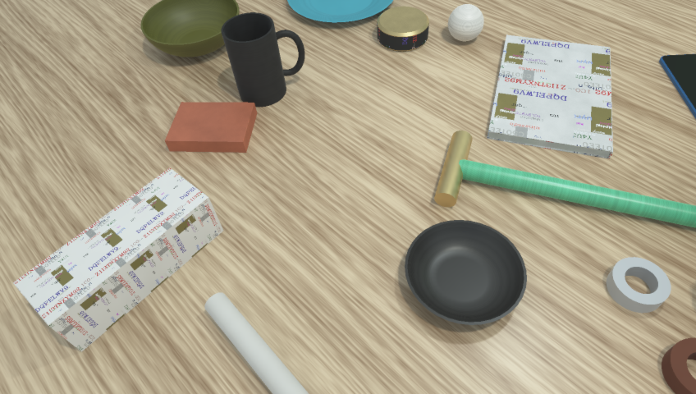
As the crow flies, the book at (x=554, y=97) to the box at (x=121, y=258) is 596 mm.
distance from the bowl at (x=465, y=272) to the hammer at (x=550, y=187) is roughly 152 mm
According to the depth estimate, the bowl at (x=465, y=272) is 546 mm from the camera.
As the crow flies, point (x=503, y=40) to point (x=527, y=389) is 563 mm.
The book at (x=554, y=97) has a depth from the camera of 700 mm.
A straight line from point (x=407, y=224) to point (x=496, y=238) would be 105 mm long.
